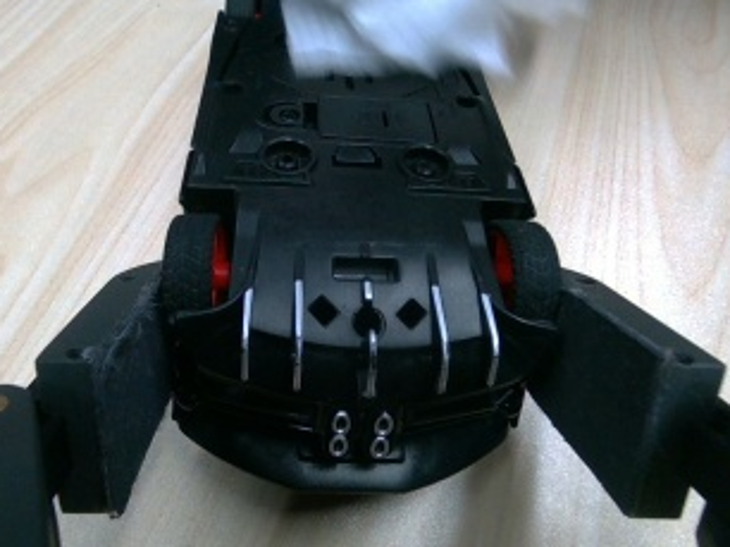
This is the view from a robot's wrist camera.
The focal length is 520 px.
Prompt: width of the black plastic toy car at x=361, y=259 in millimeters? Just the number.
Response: 60

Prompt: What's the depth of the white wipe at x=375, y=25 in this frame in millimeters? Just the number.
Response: 107

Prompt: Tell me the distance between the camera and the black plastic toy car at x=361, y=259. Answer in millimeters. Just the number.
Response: 79

